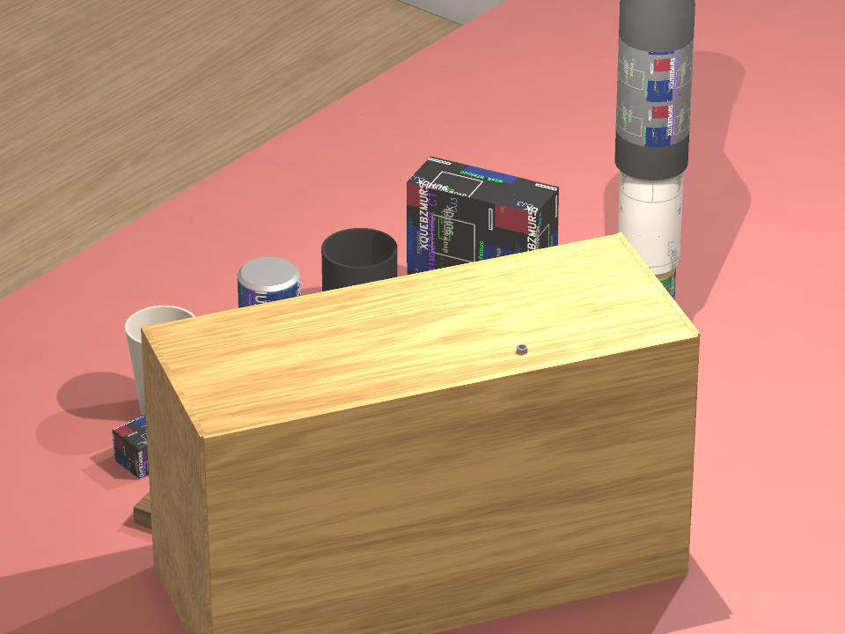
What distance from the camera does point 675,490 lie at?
3.397m

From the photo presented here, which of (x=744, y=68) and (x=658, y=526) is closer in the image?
(x=658, y=526)

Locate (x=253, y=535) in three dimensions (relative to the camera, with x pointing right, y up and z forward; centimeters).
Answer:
(-15.6, -20.2, 324.6)

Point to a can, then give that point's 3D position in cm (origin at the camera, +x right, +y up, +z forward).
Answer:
(652,219), at (23.9, 10.1, 364.9)

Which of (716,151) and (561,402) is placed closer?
(561,402)

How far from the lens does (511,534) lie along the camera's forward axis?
3.354 meters

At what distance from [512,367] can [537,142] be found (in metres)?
0.943

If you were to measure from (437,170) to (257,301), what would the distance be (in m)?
0.236

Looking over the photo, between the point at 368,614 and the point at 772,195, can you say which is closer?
the point at 368,614

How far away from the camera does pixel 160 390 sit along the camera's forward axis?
329.1 centimetres

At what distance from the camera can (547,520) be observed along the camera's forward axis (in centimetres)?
336.1

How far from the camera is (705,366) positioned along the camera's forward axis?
12.365ft

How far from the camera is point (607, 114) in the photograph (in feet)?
13.855

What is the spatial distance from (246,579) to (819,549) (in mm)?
603

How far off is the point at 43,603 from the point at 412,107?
1.035 m

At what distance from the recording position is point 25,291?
3.898 metres

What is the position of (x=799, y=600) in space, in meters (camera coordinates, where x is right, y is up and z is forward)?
(0.368, -0.276, 3.427)

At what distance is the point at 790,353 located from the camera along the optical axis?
12.434 feet
